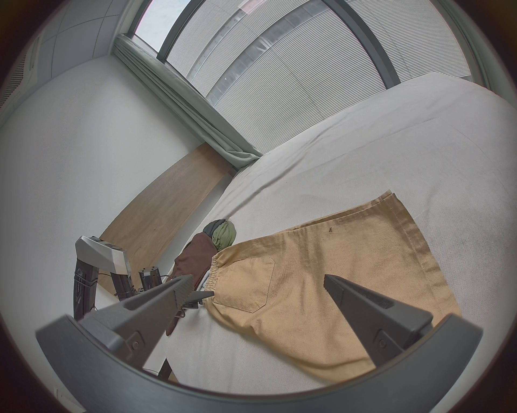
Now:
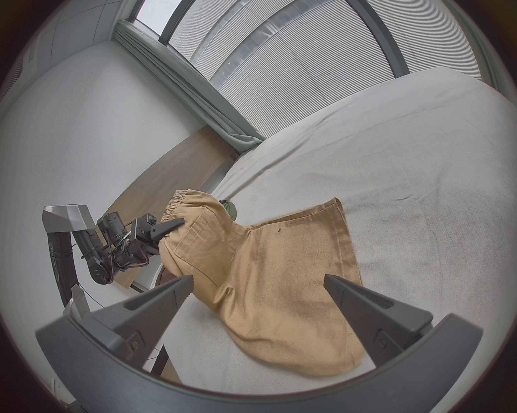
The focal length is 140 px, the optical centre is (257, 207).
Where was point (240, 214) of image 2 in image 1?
[240, 234]
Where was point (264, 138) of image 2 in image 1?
[261, 154]
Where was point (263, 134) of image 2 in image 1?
[260, 150]
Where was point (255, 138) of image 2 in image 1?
[252, 154]
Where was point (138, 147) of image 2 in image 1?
[138, 165]
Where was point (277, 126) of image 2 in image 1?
[273, 142]
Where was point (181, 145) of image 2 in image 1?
[180, 162]
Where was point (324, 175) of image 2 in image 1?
[318, 197]
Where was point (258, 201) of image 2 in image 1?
[256, 221]
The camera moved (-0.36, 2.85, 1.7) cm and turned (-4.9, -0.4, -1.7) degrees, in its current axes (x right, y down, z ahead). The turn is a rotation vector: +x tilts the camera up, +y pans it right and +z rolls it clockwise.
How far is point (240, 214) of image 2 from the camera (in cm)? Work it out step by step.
Same point in image 1: (240, 234)
Lens distortion: small
Without the rotation = (240, 234) rotated by (4.9, 0.4, 1.7) degrees = (241, 221)
Parallax in y = 221 − 214 = 7 px, too small to triangulate
Depth by eye ≈ 49.0 cm
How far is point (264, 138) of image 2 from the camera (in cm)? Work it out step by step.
Same point in image 1: (261, 154)
Lens distortion: small
Without the rotation = (261, 154) rotated by (4.9, 0.4, 1.7) degrees = (264, 140)
Parallax in y = 140 − 138 = 2 px, too small to triangulate
Depth by eye ≈ 121.3 cm
